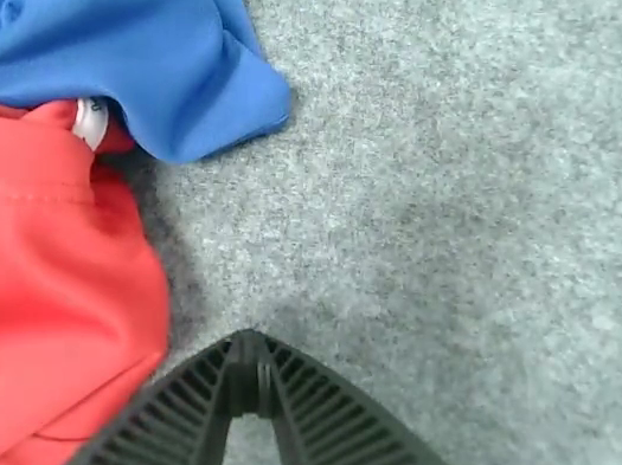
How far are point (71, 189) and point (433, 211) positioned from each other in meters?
0.105

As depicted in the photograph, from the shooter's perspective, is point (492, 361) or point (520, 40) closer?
point (492, 361)

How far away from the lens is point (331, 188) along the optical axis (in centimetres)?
17.1

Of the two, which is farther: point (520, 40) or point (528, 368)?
point (520, 40)

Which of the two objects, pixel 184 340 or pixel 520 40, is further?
pixel 520 40

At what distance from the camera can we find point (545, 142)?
17.9 centimetres

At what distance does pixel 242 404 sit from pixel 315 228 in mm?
65

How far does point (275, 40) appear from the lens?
18.8cm

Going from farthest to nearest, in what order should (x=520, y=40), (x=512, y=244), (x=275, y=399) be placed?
(x=520, y=40) > (x=512, y=244) > (x=275, y=399)

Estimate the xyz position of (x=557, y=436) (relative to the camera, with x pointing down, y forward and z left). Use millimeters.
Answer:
(57, 150, -68)

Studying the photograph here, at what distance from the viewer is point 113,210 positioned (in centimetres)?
14.3

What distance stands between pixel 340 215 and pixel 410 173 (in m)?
0.027

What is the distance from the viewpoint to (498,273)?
0.540 feet

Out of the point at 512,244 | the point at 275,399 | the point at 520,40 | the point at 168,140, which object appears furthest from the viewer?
the point at 520,40

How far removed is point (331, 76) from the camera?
184 millimetres

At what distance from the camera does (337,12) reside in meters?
0.193

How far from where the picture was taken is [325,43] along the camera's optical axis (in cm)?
18.8

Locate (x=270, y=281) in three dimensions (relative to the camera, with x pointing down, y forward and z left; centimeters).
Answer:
(1.5, 16.0, 1.2)

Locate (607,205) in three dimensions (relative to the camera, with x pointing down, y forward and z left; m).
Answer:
(-0.008, 0.173, -0.093)

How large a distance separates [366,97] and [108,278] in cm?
10.3

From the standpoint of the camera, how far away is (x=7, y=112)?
13.0cm

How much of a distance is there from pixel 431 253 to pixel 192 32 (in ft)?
0.311

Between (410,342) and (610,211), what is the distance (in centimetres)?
7.7
